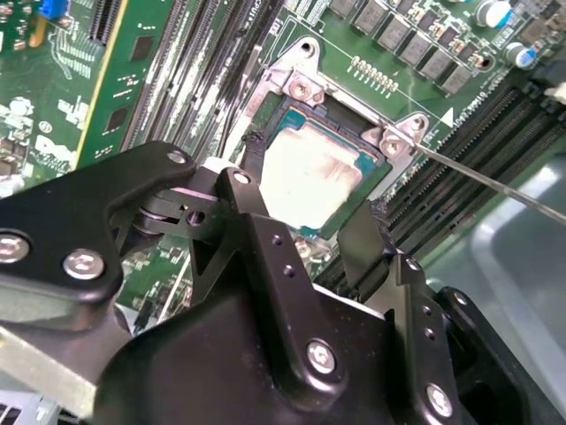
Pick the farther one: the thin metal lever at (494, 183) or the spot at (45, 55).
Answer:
spot at (45, 55)
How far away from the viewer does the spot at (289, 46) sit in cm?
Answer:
13.2
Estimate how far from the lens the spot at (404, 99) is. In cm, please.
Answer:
14.3
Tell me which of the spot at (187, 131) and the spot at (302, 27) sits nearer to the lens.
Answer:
spot at (302, 27)
